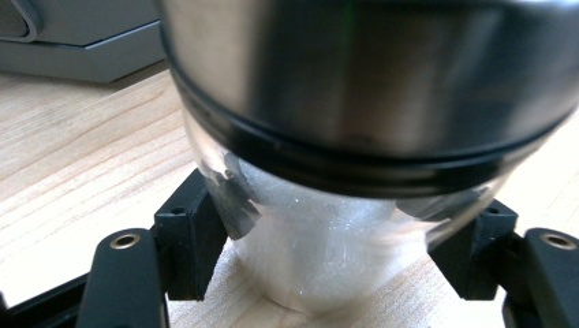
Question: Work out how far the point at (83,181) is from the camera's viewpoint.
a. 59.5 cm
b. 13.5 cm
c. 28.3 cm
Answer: b. 13.5 cm

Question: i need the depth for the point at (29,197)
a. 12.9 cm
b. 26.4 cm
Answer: a. 12.9 cm

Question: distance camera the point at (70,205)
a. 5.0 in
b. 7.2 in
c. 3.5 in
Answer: a. 5.0 in

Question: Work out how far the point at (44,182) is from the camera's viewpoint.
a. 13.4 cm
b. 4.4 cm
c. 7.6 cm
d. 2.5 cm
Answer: a. 13.4 cm

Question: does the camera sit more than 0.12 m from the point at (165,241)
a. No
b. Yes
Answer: a. No

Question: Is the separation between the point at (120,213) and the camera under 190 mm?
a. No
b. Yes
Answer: b. Yes

